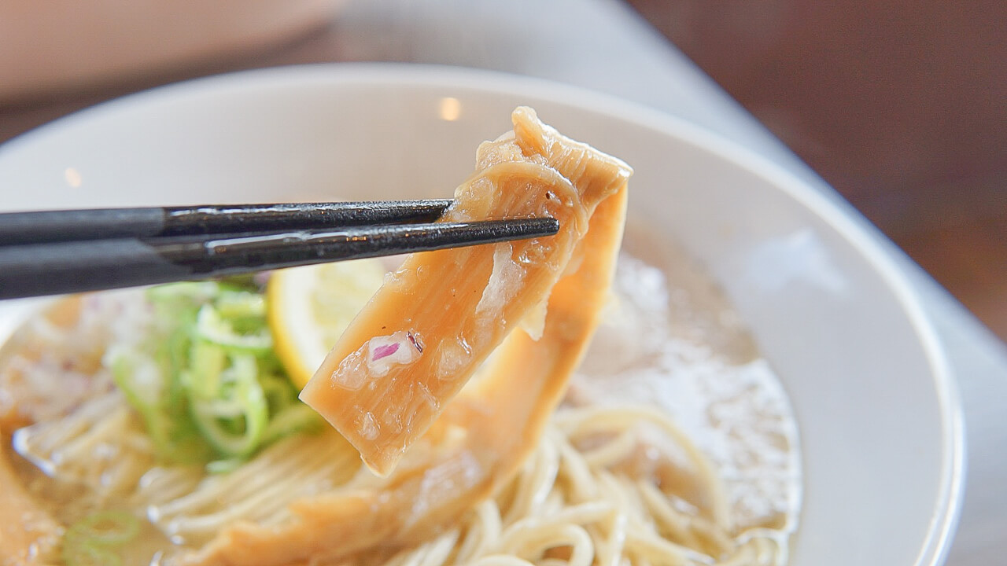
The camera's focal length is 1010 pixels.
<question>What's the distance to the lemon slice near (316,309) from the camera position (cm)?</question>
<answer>21.8 centimetres</answer>
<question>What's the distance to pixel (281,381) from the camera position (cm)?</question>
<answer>21.1 centimetres</answer>
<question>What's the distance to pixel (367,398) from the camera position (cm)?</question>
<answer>14.9 centimetres</answer>
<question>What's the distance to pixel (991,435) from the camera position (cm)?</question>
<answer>22.0 centimetres</answer>
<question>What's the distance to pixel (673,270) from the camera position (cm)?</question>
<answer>25.5 centimetres</answer>
